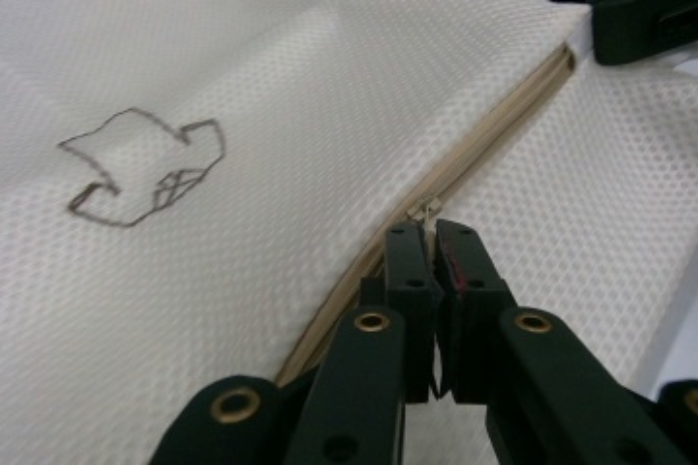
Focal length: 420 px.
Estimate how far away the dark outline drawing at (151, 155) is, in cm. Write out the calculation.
True span: about 6.5 cm
Edges: (73, 196), (218, 121)
Span in the image = sqrt((218 - 73)^2 + (196 - 121)^2) = 163 px
Distance from the camera = focal length * true span / span in the image = 420 * 6.5 / 163 = 16.7 cm
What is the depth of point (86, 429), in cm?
9.5
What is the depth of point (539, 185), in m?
0.132
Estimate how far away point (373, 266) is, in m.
0.105
